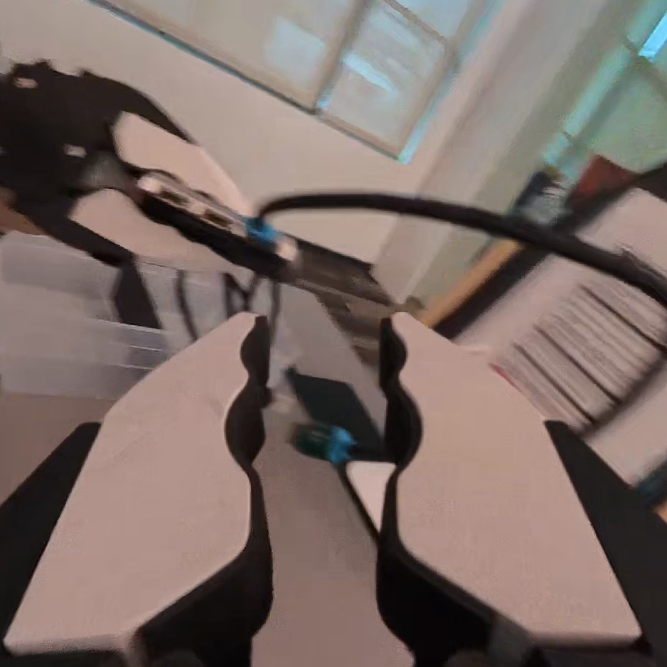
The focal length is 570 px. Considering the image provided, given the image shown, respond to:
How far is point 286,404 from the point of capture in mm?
725

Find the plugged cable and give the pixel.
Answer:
[461,218]

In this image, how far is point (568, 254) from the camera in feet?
0.64

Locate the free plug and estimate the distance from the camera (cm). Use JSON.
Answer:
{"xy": [318, 442], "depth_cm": 43.2}

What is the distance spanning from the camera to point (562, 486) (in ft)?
0.27

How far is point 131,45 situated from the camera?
2701 mm

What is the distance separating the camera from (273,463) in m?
0.62

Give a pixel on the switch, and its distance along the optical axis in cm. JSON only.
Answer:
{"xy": [197, 213], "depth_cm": 31.5}

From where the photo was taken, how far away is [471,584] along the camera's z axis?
0.07 meters
